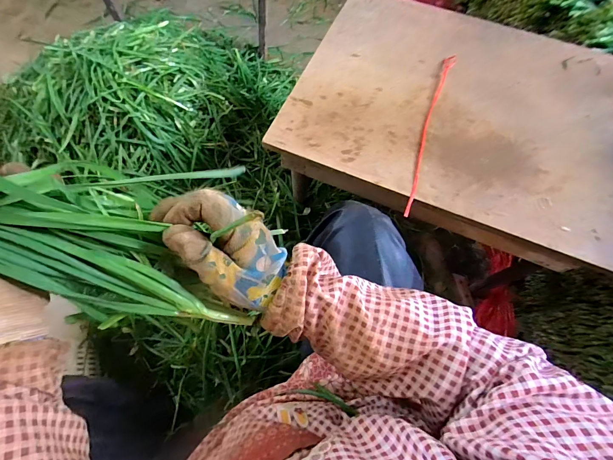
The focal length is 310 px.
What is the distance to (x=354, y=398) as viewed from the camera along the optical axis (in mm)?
361

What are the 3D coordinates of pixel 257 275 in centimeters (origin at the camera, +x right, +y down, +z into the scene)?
(-3.9, 3.7, 24.7)

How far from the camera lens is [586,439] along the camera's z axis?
18.8cm

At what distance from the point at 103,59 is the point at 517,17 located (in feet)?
3.563

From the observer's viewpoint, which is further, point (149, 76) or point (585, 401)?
point (149, 76)

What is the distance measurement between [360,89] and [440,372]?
0.493 m

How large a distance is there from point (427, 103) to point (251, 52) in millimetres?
741

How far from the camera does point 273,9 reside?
119.4 cm

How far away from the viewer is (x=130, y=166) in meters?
0.652

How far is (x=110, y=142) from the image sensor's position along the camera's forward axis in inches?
24.85

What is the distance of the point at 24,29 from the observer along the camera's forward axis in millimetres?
1113

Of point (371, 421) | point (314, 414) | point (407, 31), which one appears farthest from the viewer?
point (407, 31)

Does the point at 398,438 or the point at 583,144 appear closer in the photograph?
the point at 398,438

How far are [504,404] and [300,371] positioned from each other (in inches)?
10.63

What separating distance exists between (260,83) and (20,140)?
0.650 metres

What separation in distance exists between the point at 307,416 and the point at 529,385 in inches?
8.08

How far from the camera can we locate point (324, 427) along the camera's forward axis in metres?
0.306

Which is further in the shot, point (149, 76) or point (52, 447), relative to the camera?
point (149, 76)

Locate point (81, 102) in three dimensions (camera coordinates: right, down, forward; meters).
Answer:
(-0.448, -0.255, 0.617)

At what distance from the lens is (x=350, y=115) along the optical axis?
1.791 feet

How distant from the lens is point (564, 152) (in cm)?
50.4

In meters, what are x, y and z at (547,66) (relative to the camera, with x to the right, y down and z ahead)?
(0.467, -0.316, 0.599)

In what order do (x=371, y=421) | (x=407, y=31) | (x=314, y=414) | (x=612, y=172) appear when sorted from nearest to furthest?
1. (x=371, y=421)
2. (x=314, y=414)
3. (x=612, y=172)
4. (x=407, y=31)
